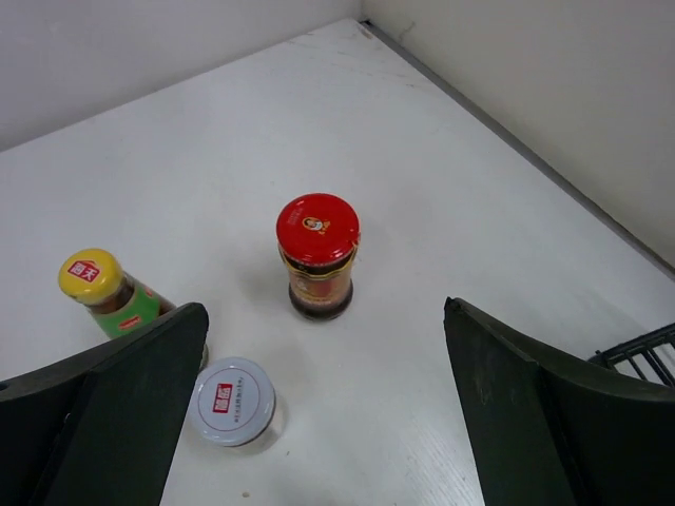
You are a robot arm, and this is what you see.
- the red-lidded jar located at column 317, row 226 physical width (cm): 6
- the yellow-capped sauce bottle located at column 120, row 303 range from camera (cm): 26
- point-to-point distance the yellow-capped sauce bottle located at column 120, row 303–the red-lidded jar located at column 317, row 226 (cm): 15
